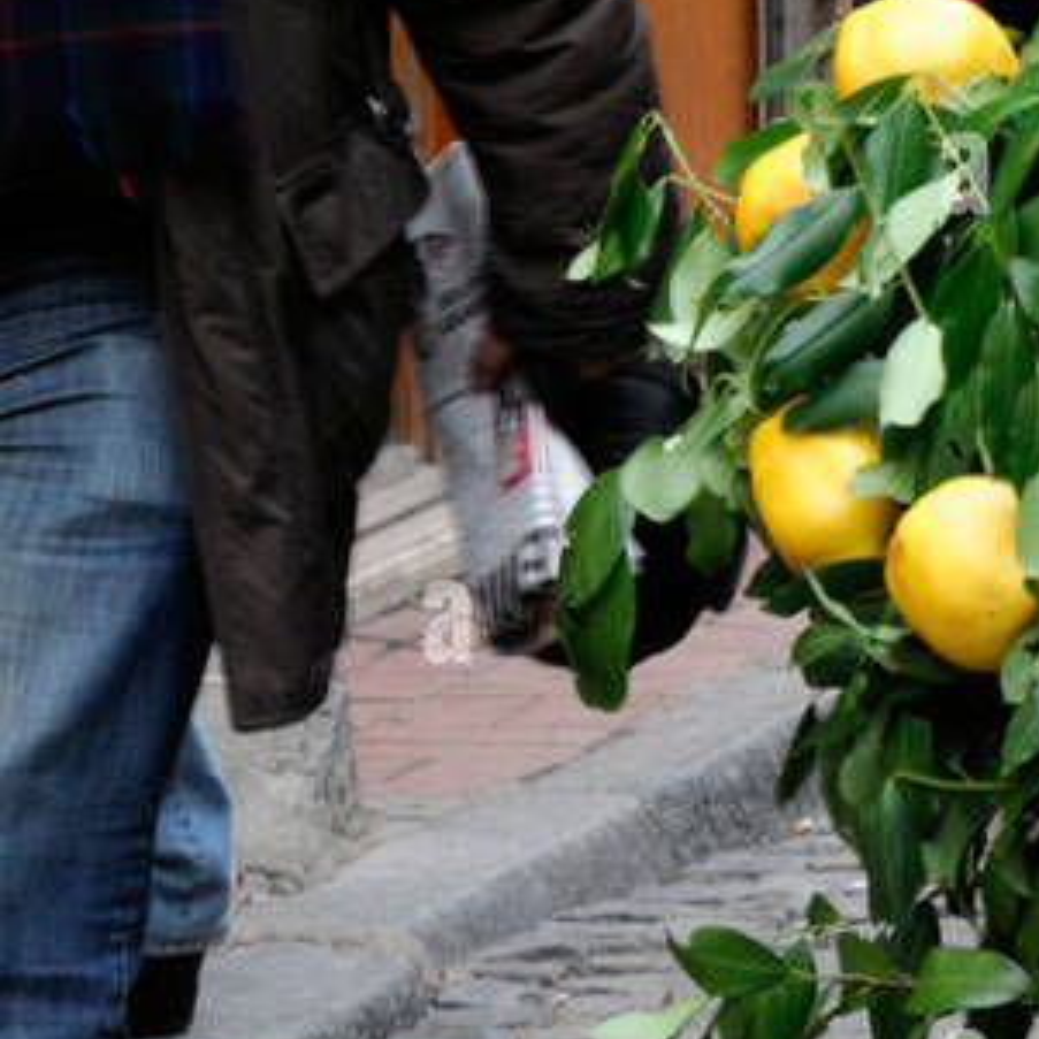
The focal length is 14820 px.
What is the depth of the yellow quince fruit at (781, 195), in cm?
937.5
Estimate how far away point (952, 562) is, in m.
8.84
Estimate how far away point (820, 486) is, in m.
9.07
